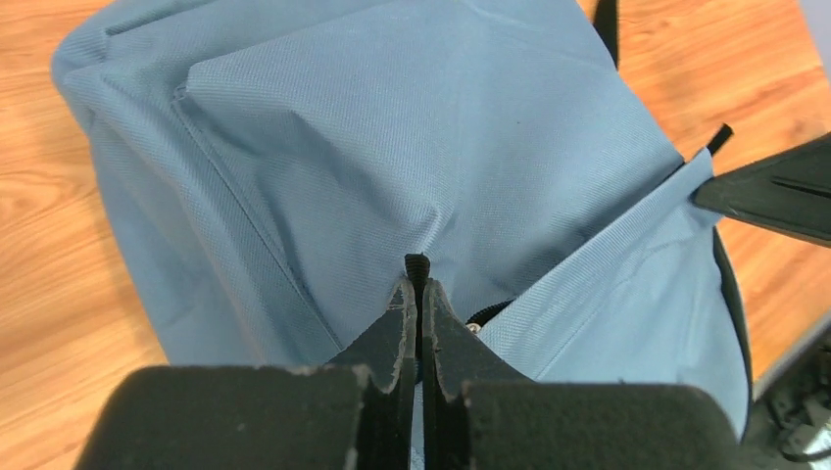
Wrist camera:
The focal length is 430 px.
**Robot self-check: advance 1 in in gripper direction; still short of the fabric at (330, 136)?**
yes

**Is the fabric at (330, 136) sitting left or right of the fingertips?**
left

